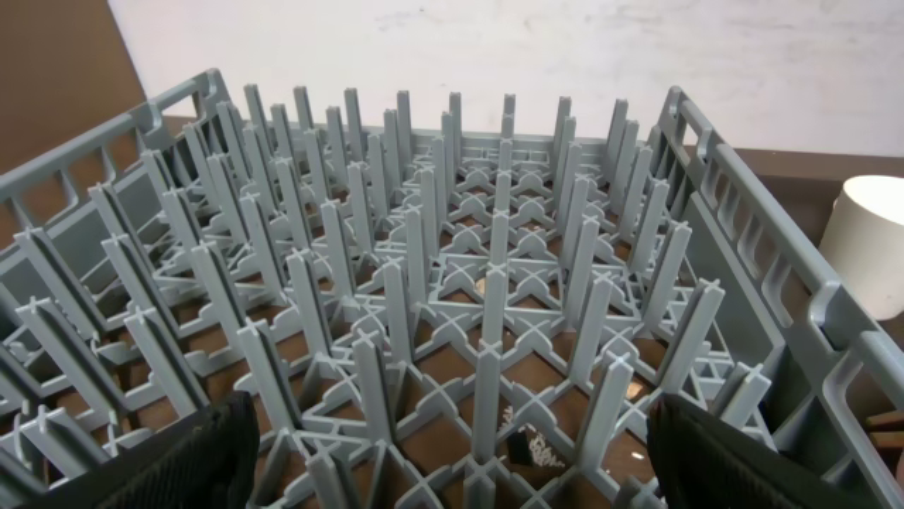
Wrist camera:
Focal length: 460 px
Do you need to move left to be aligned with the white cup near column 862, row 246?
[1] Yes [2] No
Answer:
[2]
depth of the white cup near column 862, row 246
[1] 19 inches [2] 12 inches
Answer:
[2]
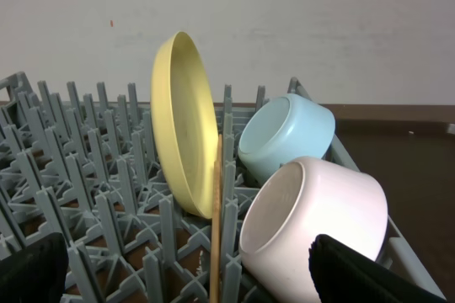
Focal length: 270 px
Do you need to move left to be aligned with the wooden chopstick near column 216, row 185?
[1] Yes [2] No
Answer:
[2]
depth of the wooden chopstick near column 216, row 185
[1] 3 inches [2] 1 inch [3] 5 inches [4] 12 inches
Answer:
[4]
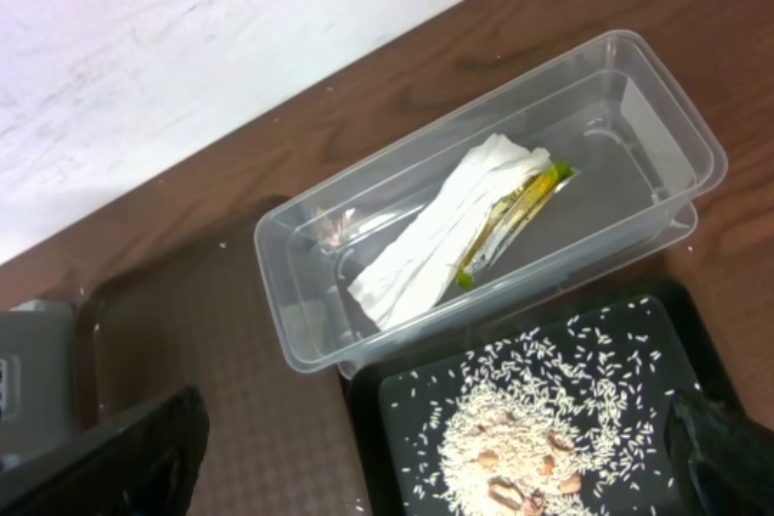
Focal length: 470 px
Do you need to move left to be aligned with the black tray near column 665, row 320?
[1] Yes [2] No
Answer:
[2]
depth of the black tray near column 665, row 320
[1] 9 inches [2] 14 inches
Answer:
[2]
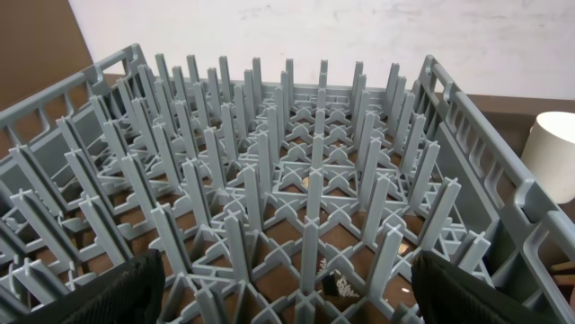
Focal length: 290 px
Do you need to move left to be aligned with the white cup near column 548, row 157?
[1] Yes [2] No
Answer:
[2]
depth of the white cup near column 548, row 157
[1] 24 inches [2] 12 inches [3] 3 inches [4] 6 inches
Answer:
[2]
